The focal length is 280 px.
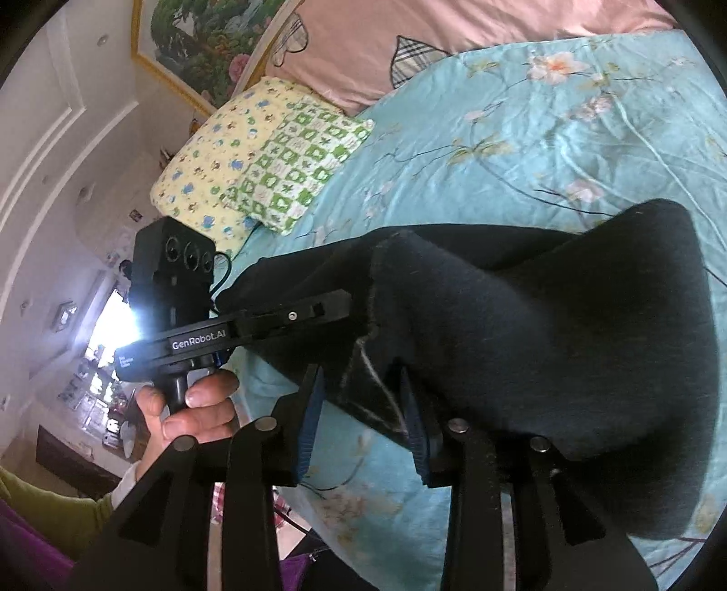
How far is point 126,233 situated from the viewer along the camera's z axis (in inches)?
80.58

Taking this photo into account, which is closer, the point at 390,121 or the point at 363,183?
the point at 363,183

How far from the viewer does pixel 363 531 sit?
11.9 centimetres

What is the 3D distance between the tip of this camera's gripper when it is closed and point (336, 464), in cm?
8.9

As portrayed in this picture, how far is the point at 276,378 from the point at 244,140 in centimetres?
62.4

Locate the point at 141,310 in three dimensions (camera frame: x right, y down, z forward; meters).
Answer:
(-0.147, 0.007, 0.143)

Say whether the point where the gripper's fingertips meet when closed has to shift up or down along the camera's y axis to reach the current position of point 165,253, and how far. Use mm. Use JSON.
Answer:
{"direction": "up", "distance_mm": 68}

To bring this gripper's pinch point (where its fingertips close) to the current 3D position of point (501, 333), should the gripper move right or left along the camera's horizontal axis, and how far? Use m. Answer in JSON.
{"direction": "right", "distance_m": 0.045}

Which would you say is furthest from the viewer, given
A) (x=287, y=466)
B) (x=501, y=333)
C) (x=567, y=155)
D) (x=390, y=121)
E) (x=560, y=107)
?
(x=390, y=121)

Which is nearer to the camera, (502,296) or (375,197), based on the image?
(502,296)

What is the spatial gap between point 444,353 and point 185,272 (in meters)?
0.189

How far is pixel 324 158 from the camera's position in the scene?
0.557m

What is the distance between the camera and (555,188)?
164 mm

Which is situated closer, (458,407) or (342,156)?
(458,407)

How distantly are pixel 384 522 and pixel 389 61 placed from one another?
2.378 ft

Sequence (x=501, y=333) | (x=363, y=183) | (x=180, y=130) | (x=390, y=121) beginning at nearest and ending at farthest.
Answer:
(x=501, y=333) < (x=363, y=183) < (x=390, y=121) < (x=180, y=130)

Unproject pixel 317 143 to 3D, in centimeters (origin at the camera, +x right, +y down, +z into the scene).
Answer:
(-9.9, -34.8, 55.0)

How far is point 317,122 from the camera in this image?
55.8cm

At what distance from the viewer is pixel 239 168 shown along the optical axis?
59.7cm

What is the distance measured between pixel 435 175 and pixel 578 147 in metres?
0.164

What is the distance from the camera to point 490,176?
8.69 inches

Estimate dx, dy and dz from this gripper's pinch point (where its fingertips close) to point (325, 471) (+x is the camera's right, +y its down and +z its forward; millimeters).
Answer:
(-27, 85, 40)

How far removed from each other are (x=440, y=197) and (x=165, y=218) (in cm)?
24.2

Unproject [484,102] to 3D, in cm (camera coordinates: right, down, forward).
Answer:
(17.7, -28.5, 30.1)

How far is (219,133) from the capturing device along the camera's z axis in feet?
1.908

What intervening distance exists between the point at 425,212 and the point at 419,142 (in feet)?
0.583

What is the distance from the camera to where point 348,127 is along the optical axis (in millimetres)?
556
